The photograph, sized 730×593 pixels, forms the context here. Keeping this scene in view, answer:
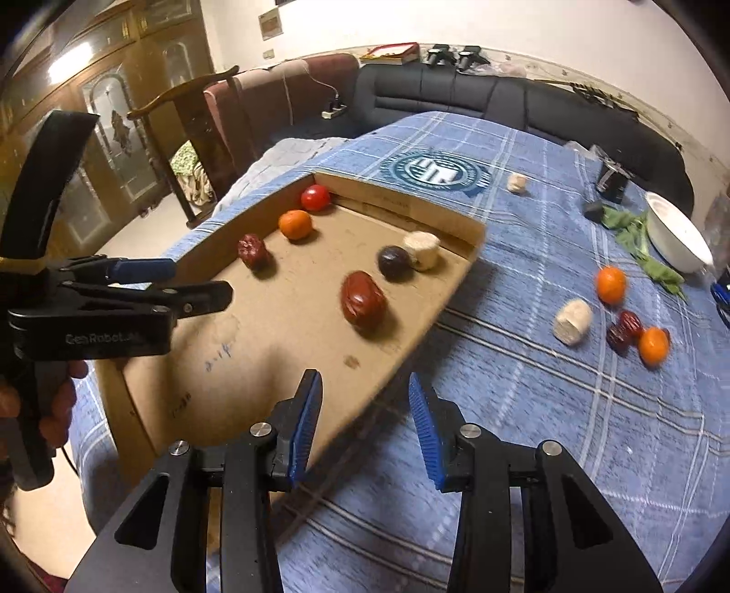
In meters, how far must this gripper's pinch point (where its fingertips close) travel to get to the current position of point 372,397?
0.009

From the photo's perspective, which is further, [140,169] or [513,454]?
[140,169]

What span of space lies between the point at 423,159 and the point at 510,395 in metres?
0.338

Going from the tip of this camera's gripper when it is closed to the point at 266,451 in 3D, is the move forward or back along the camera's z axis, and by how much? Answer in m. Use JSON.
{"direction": "back", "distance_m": 0.058}

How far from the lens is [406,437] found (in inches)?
5.78

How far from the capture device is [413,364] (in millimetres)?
176

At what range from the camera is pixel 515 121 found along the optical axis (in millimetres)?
867

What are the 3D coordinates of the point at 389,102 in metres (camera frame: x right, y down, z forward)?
(0.138, -1.039, 1.175)

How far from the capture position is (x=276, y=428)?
0.080 meters

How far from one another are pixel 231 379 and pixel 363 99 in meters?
1.599

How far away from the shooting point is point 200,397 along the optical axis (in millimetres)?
165

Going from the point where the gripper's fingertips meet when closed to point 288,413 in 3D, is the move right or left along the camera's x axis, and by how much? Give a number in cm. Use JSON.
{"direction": "left", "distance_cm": 2.6}

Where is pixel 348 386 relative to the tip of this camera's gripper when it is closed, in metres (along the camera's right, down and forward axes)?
(-0.010, 0.014, 0.038)

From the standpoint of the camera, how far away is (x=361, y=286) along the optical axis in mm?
183

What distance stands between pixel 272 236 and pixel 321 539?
263 mm

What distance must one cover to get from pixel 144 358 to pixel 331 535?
0.204 meters

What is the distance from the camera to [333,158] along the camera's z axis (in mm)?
373

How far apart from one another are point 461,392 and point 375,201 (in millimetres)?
190

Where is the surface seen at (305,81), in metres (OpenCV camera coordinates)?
(-0.307, -1.206, 1.144)

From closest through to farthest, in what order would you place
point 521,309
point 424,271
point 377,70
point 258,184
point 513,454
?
1. point 513,454
2. point 521,309
3. point 424,271
4. point 258,184
5. point 377,70

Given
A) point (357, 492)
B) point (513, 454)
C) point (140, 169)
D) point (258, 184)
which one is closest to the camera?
point (513, 454)

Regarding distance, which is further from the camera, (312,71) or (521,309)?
(312,71)

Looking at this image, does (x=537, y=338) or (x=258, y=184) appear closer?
(x=537, y=338)

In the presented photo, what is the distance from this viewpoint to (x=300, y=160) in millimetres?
819

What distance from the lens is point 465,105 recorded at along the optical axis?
95.9 cm

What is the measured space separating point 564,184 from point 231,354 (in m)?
0.473

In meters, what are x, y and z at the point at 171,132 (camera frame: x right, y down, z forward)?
(-1.834, -1.642, 1.844)
